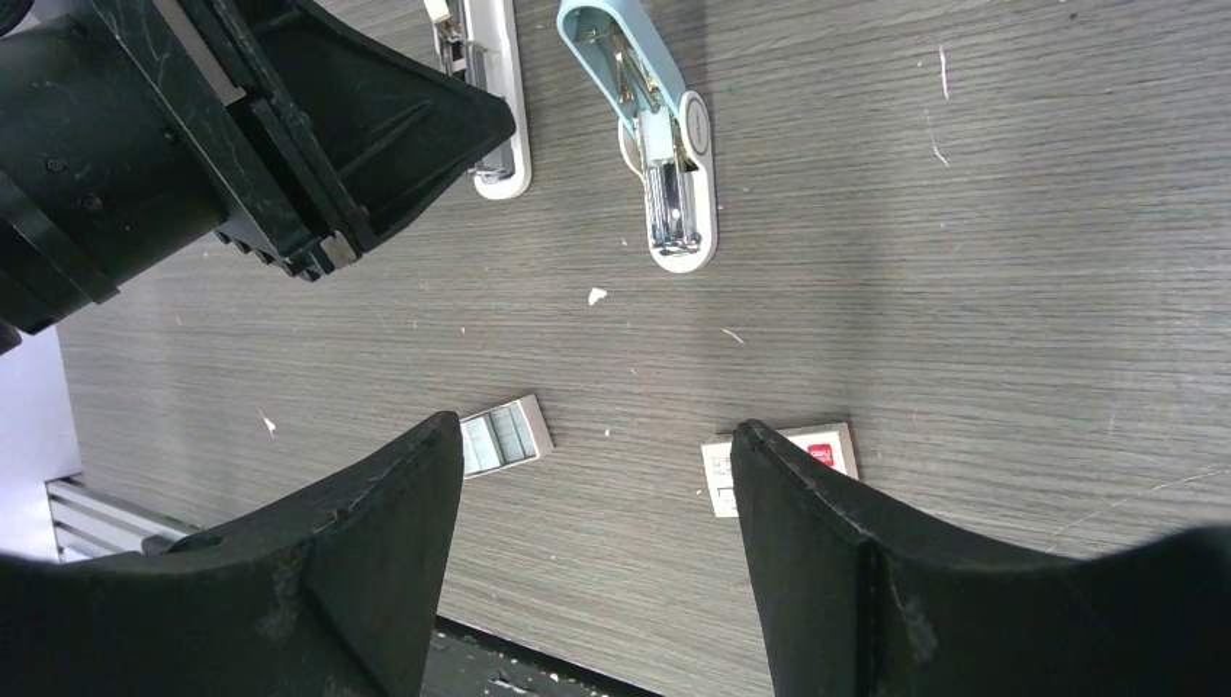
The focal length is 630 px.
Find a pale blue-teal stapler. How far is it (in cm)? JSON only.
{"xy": [608, 32], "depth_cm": 19.4}
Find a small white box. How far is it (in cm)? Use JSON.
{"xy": [822, 439], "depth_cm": 22.5}
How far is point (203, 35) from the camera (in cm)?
14.4
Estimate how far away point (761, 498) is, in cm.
12.1
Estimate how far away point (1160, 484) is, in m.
0.190
